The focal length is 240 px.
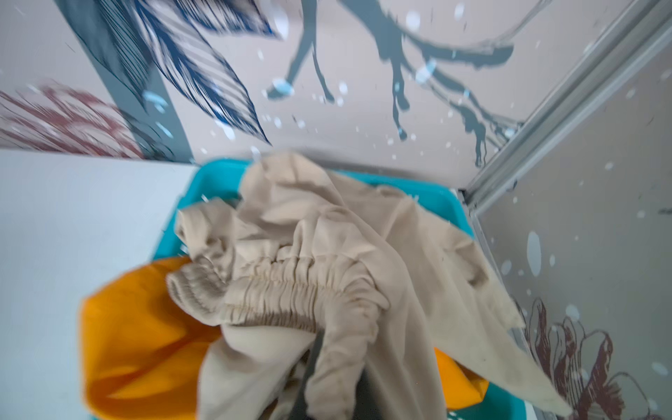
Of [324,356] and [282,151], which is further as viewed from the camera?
[282,151]

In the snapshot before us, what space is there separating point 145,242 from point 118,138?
0.193 m

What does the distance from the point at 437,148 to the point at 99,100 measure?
54.7cm

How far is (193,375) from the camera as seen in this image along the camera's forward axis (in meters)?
0.199

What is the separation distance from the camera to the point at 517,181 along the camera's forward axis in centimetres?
42.5

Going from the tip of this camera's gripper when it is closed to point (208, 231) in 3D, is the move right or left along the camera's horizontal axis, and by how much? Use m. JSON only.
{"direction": "left", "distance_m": 0.110}

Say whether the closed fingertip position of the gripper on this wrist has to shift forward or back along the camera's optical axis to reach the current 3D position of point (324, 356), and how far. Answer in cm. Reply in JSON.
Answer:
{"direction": "back", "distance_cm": 2.0}

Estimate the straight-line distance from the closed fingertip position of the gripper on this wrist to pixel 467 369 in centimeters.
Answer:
19.2

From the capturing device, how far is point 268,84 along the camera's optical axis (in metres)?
0.341

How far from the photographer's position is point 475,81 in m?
0.336

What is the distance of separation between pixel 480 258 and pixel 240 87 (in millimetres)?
375

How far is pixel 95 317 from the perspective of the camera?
0.577ft

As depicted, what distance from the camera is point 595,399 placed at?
29.2cm

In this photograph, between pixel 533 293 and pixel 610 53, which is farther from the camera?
pixel 533 293

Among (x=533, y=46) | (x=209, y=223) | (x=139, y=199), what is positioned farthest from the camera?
(x=139, y=199)

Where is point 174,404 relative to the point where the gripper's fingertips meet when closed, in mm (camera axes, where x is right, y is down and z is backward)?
(-122, 92, -85)

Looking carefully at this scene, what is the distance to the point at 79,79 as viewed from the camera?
328mm

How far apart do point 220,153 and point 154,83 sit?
0.424 feet

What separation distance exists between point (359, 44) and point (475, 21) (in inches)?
5.46

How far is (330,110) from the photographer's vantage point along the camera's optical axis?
375 mm

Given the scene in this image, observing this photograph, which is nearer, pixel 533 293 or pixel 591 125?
pixel 591 125

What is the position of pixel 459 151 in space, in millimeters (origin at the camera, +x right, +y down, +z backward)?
(229, -94, -434)

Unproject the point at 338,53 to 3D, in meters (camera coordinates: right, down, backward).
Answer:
(0.005, -0.189, -0.311)

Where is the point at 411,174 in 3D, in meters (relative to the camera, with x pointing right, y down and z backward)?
(0.156, -0.060, -0.481)

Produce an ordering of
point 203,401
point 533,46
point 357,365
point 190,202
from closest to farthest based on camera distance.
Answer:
point 357,365 → point 203,401 → point 190,202 → point 533,46

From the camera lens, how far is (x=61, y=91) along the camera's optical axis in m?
0.339

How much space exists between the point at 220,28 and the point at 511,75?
38.9 cm
